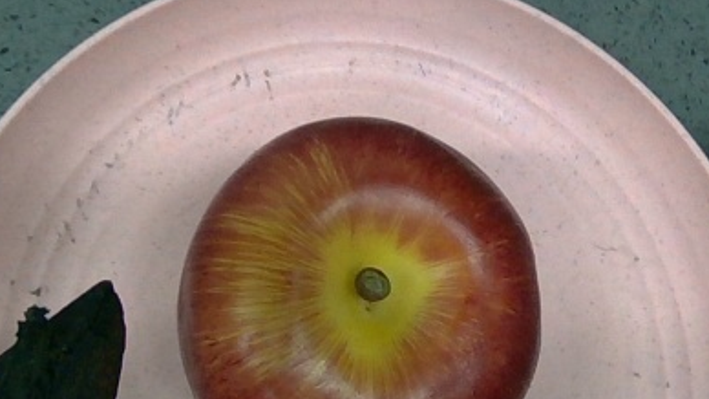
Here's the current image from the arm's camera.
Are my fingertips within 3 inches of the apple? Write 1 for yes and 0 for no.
1

